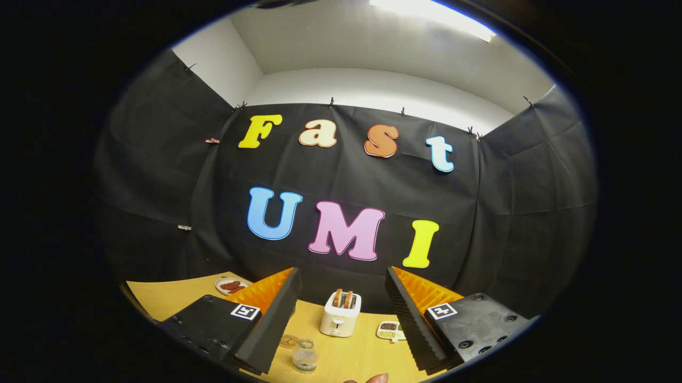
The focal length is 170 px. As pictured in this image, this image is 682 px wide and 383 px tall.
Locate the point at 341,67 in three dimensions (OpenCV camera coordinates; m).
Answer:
(-0.040, -1.600, 1.352)

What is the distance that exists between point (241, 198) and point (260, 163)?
0.266 metres

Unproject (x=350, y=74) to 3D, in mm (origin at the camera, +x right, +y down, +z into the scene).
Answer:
(47, -1393, 1297)

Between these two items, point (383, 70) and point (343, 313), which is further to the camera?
point (383, 70)

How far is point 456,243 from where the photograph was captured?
2.476ft

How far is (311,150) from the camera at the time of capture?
942 millimetres

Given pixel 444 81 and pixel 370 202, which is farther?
pixel 444 81

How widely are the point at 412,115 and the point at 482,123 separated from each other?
2.458ft

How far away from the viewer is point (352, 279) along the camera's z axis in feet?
2.463

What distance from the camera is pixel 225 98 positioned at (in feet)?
3.564

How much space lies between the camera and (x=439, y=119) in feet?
3.518

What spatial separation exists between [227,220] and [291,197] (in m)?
0.476

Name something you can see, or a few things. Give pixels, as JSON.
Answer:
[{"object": "glass cup", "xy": [305, 355]}, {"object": "table", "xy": [160, 298]}, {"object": "pinkish cap", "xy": [375, 378]}]

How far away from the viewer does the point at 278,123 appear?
1.030m

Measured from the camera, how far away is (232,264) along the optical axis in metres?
0.861

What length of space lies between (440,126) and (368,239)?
0.962 metres

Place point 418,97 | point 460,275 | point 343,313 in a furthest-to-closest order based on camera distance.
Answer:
point 418,97 > point 460,275 > point 343,313

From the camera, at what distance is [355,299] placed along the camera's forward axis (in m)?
0.577
